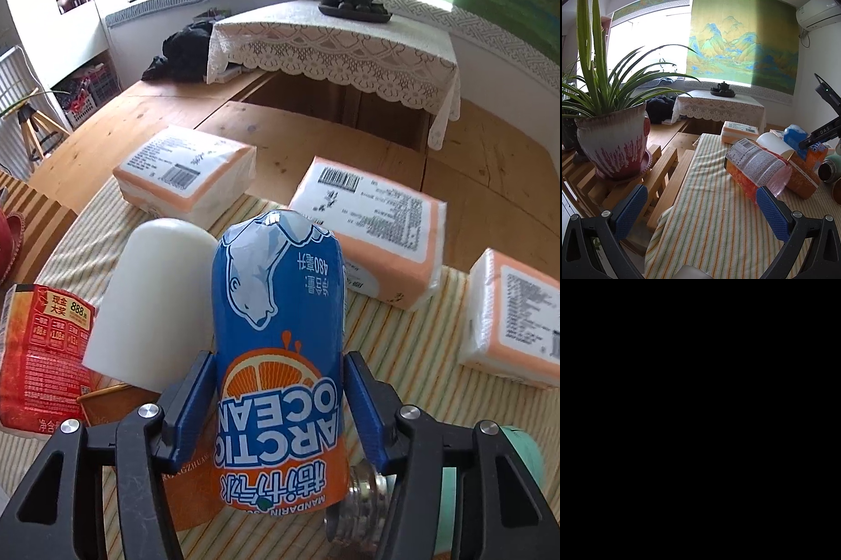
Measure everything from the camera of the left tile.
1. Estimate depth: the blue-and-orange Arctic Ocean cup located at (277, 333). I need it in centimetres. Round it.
10 centimetres
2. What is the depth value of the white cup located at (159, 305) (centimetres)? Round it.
13 centimetres
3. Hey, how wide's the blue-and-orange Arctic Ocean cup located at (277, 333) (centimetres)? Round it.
5 centimetres
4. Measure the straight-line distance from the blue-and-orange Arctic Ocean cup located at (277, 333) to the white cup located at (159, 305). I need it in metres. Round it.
0.07 metres
